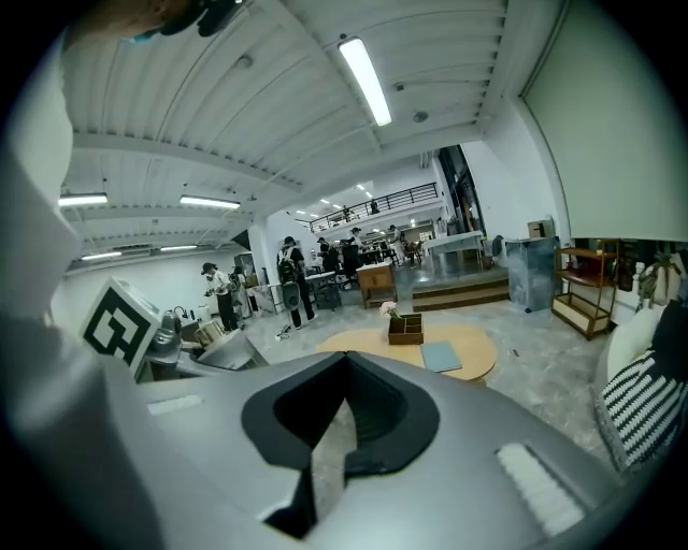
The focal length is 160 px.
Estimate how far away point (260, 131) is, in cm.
151.7
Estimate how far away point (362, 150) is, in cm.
244.2
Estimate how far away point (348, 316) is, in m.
2.685
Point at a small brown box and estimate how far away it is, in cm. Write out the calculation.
Position in the image: (406, 329)
Edges: (388, 328), (423, 328)
Size in the image = 423 - 388 = 35 px
Physical size ~ 20.0 cm
Distance from the camera = focal length * physical size / size in the image = 160 * 20.0 / 35 = 91.4 cm
